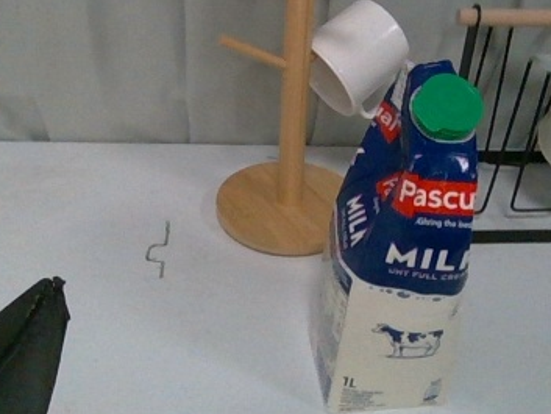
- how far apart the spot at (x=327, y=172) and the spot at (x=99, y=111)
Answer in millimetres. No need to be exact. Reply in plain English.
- Straight-line distance, the spot at (x=327, y=172) to the spot at (x=99, y=111): 229 millimetres.
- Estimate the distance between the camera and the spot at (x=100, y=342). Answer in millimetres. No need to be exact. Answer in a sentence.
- In this image, the depth of the spot at (x=100, y=342) is roughly 422 millimetres.
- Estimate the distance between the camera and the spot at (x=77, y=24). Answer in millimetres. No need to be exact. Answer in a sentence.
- From the lens, the spot at (x=77, y=24) is about 524 millimetres away.
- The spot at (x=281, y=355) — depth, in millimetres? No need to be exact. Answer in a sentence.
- From where the picture was taken, the spot at (x=281, y=355) is about 421 millimetres away.
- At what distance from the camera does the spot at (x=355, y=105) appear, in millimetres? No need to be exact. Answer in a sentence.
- The range from the camera to the spot at (x=355, y=105) is 478 millimetres.
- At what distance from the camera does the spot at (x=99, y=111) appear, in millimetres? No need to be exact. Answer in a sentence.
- The depth of the spot at (x=99, y=111) is 597 millimetres.
